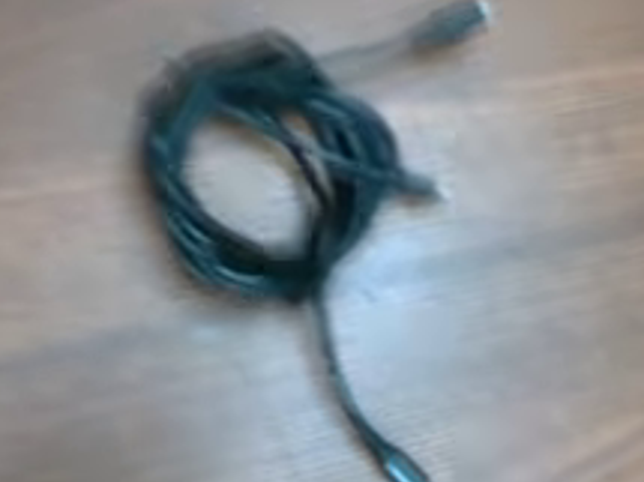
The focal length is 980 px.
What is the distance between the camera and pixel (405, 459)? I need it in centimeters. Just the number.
40.8
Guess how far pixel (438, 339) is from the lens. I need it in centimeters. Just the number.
42.2
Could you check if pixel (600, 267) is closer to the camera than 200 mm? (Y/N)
N
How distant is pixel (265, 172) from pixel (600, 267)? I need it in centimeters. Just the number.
15.7
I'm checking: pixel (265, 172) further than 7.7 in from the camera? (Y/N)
Y
